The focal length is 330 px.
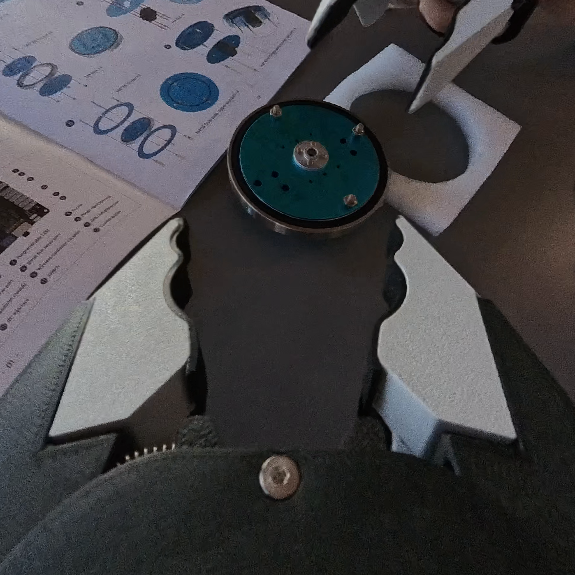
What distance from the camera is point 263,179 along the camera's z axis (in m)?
0.17

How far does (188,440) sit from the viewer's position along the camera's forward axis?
6.2 cm

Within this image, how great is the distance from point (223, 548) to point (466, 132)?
0.897 ft

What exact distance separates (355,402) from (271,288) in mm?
71

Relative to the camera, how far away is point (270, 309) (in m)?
0.18

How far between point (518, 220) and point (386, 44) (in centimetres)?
18.3

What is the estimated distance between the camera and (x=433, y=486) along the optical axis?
53 mm

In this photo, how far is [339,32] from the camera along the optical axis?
25.6cm

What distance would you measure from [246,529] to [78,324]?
0.06 m

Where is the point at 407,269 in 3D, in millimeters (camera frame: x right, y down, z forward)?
(36, -6, 99)

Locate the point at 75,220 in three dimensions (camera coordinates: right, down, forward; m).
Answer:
(-0.108, -0.036, 0.167)

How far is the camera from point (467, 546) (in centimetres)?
4.8

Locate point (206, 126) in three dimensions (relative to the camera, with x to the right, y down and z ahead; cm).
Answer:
(-5.3, -10.8, 20.8)

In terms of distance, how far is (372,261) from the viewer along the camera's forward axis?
0.639 feet

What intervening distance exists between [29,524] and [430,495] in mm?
59

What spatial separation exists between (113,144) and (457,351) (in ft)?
0.70

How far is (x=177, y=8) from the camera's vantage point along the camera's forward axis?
241 millimetres

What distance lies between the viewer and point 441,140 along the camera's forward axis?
231 millimetres
